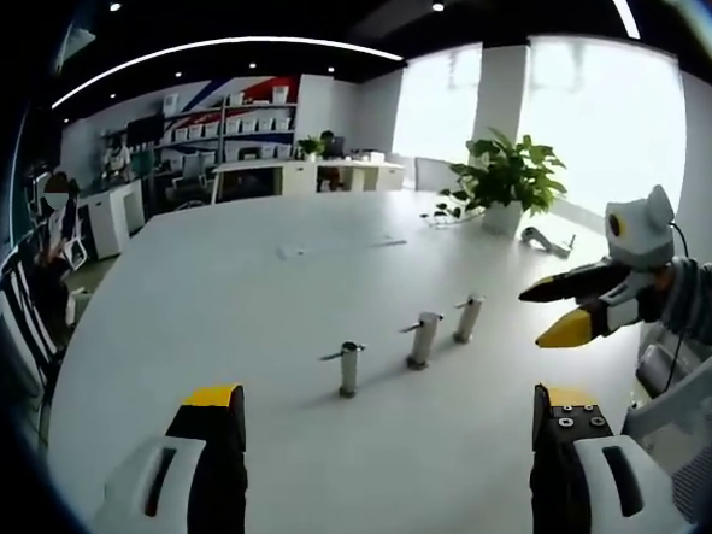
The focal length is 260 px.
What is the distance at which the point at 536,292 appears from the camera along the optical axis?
0.203m

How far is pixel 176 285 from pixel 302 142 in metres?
3.221

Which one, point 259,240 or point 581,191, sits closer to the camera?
point 259,240

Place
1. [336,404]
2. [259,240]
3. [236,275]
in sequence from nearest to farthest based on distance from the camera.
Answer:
1. [336,404]
2. [236,275]
3. [259,240]

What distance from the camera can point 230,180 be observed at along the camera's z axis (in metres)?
4.198

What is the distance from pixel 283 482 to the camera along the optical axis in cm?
14.0

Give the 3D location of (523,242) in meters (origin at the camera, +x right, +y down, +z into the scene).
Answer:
(0.557, -0.087, 0.721)

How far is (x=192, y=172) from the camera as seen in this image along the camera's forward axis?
394.2 cm

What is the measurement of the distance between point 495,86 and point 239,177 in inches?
171.83

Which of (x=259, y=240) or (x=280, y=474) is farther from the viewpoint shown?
(x=259, y=240)

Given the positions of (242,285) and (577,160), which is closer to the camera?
(242,285)

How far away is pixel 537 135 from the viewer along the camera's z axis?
1849mm

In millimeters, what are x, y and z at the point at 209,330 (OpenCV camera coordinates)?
(-195, 81, 289)

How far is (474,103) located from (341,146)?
6.675 feet

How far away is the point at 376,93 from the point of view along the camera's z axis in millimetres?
4339

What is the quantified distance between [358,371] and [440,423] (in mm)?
102

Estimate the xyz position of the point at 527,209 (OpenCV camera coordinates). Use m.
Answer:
(0.522, -0.186, 0.647)

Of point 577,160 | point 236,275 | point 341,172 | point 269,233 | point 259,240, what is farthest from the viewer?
point 341,172

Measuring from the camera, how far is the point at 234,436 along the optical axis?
2.65 inches

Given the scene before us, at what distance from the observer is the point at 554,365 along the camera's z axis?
0.249 m

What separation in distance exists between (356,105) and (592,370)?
19.824 ft

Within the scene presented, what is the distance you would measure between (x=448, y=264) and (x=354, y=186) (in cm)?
332.8

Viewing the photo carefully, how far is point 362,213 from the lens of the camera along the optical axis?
2.659ft
